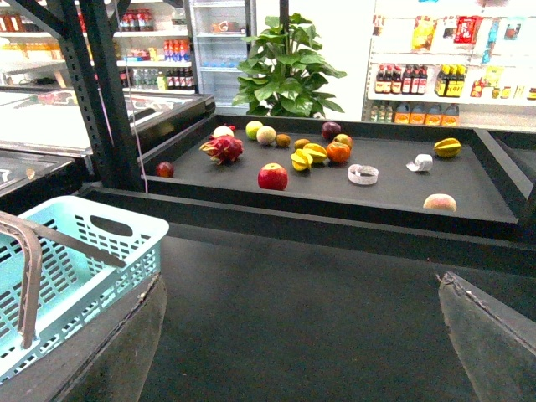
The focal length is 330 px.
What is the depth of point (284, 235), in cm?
82.1
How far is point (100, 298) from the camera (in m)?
0.497
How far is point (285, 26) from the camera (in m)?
2.151
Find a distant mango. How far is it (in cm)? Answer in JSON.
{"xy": [448, 148], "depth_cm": 122.5}
